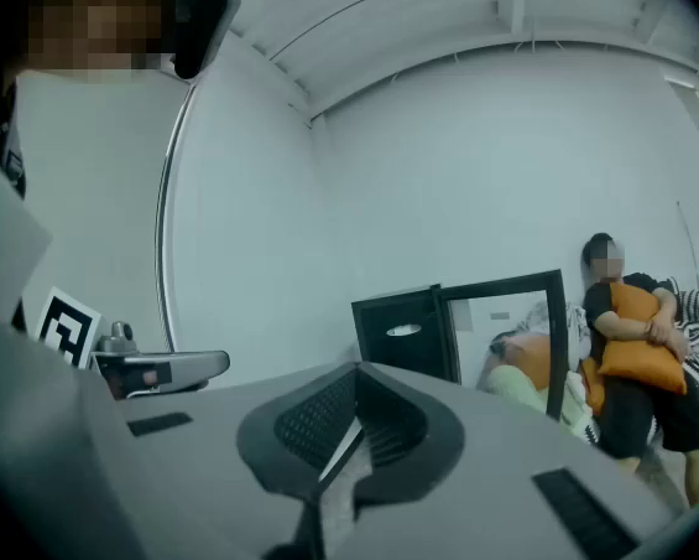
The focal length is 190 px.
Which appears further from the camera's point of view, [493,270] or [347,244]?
[347,244]

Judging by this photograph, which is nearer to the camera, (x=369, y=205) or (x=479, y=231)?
(x=479, y=231)

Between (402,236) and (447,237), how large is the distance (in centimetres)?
26.8

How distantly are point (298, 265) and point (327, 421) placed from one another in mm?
966

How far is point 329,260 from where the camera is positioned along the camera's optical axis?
1.225 meters

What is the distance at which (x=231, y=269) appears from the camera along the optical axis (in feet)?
2.242

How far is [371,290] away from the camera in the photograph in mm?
1243

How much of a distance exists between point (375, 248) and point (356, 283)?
27.4cm

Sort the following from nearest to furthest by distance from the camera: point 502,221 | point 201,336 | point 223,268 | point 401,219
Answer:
1. point 201,336
2. point 223,268
3. point 502,221
4. point 401,219

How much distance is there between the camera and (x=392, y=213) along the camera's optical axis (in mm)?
1120

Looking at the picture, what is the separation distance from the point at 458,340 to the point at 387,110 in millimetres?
1510

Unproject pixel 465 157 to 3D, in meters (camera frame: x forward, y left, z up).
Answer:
(0.852, -0.671, 0.715)

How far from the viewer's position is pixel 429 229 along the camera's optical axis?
1.016 m

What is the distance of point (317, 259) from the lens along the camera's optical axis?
3.715ft

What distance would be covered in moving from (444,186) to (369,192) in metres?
0.492

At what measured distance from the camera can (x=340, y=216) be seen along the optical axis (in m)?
1.314

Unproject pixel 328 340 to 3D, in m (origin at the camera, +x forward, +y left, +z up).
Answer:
(1.056, 0.124, -0.348)

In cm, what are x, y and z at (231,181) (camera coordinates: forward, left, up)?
(73.4, 55.1, 45.0)

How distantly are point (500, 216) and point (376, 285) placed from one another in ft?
2.802

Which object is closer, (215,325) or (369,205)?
(215,325)

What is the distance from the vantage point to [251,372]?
0.645m

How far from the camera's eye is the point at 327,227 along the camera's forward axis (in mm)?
1281

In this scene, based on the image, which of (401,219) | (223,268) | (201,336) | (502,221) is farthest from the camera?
(401,219)
